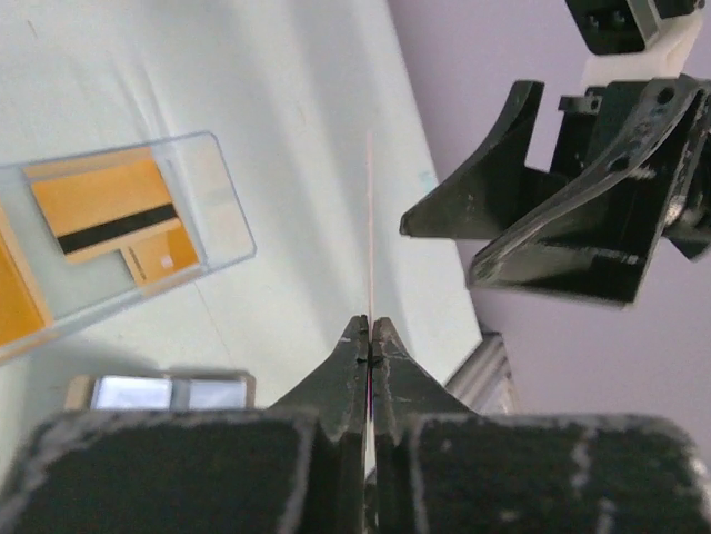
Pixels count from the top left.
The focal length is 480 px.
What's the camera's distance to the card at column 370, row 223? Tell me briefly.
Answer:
That's 57 cm.
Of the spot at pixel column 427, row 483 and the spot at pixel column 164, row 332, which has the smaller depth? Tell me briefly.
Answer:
The spot at pixel column 427, row 483 is closer.
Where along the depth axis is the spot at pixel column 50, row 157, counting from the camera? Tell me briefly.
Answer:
Looks like 32 cm.
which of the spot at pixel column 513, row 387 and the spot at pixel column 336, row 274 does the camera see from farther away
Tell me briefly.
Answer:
The spot at pixel column 513, row 387 is more distant.
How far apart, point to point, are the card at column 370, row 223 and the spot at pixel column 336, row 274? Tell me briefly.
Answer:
approx 9 cm
